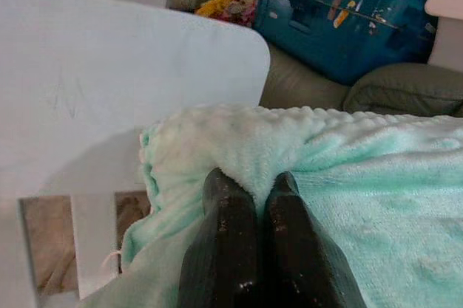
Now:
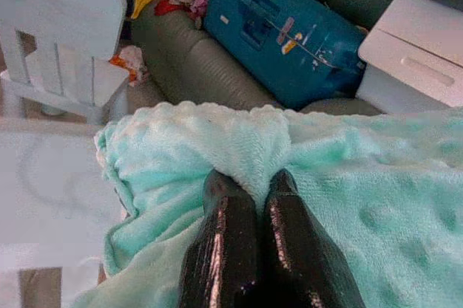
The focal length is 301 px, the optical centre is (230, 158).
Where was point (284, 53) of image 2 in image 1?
[336, 27]
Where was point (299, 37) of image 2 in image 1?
[352, 4]
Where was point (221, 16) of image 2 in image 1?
[270, 13]
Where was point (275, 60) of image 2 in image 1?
[326, 38]
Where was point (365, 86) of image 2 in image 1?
[439, 50]
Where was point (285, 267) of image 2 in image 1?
on the gripper
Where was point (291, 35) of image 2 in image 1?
[342, 5]
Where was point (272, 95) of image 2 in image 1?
[326, 75]
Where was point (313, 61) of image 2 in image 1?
[370, 24]
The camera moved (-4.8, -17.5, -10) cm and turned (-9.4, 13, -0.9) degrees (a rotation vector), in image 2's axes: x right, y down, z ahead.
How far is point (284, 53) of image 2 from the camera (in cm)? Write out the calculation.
Match in image 1: (336, 27)
Lens distortion: small
Without the rotation = (336, 27) rotated by (9.4, -13, 0.9) degrees = (272, -26)
Shift in y = -26 − 53 = -79 px
Pixels from centre = -26 − 158 = -184 px
Depth = (focal length × move down − pixels from centre × move ahead) ÷ shift = (301 × (-17.5) − (-184) × (-10)) ÷ (-79) = (-5267.5 − 1840) ÷ (-79) = -7107.5 ÷ (-79) = 90.0 cm
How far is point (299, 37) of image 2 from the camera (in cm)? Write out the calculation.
Match in image 1: (352, 4)
Lens distortion: small
Without the rotation = (352, 4) rotated by (9.4, -13, 0.9) degrees = (289, -50)
Shift in y = -50 − 37 = -87 px
Pixels from centre = -50 − 158 = -208 px
Depth = (focal length × move down − pixels from centre × move ahead) ÷ shift = (301 × (-17.5) − (-208) × (-10)) ÷ (-87) = (-5267.5 − 2080) ÷ (-87) = -7347.5 ÷ (-87) = 84.5 cm
